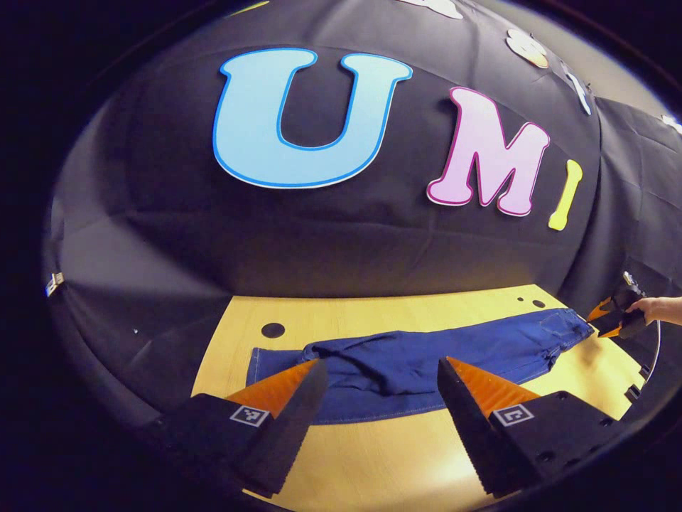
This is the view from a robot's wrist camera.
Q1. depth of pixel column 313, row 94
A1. about 0.274 metres

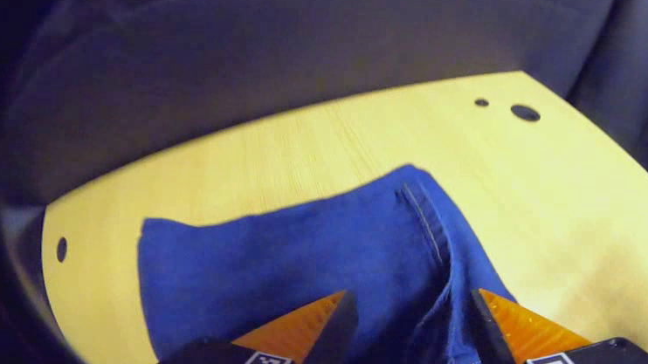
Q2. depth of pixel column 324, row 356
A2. about 0.083 metres

